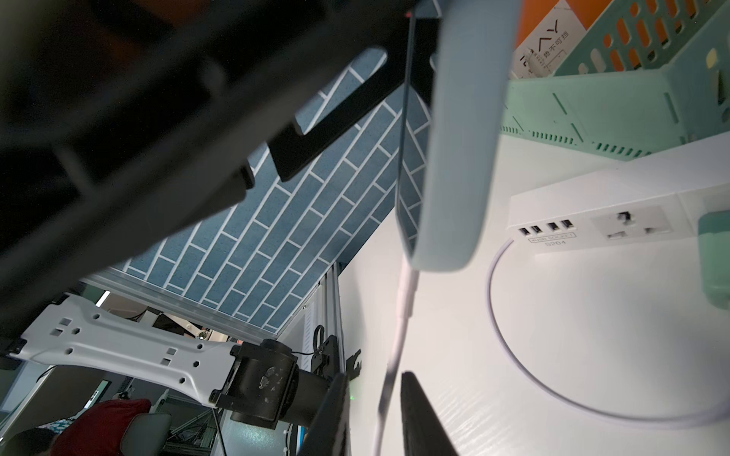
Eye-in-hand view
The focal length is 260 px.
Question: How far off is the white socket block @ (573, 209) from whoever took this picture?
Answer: 18.4 cm

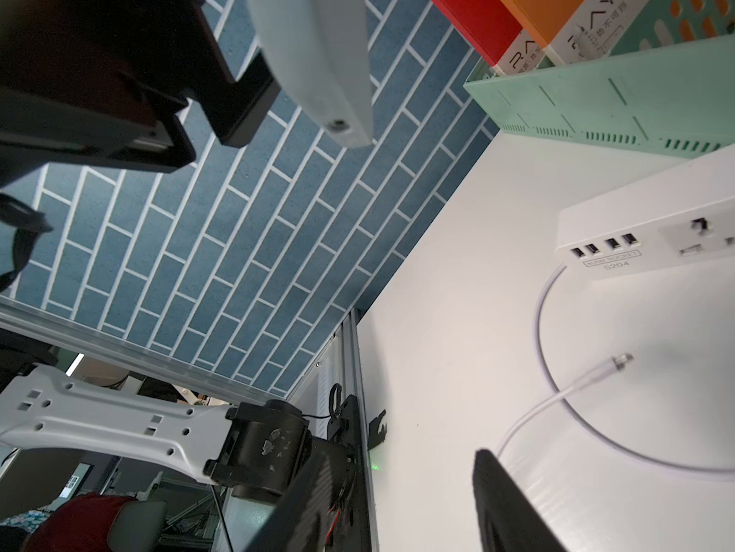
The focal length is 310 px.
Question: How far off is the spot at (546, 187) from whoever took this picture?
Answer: 30.9 cm

